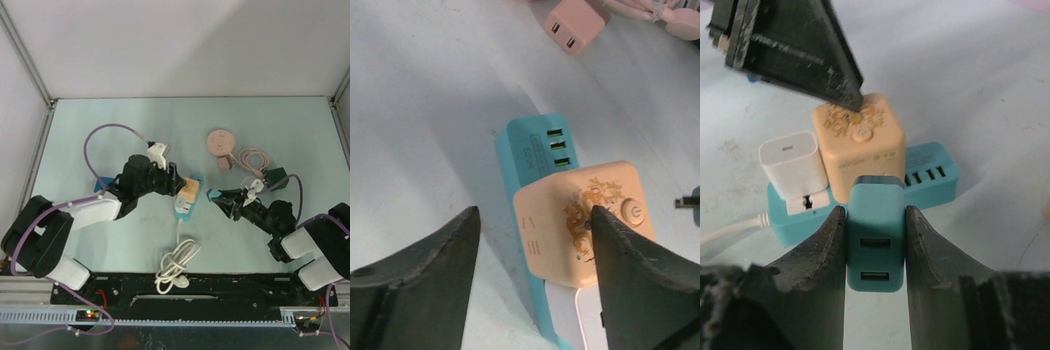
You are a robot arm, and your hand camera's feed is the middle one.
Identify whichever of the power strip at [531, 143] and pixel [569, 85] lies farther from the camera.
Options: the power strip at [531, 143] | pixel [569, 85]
pixel [569, 85]
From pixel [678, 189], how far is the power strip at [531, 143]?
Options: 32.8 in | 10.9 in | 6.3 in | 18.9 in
6.3 in
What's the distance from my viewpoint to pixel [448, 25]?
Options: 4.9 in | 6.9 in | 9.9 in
9.9 in
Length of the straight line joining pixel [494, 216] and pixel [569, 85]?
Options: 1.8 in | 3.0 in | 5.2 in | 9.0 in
5.2 in
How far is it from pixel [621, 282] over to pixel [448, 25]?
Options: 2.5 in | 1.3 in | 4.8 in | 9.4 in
9.4 in
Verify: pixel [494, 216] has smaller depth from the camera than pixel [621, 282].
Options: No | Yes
No
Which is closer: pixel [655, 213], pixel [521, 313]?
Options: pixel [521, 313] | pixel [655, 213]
pixel [521, 313]
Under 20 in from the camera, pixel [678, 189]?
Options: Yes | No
Yes
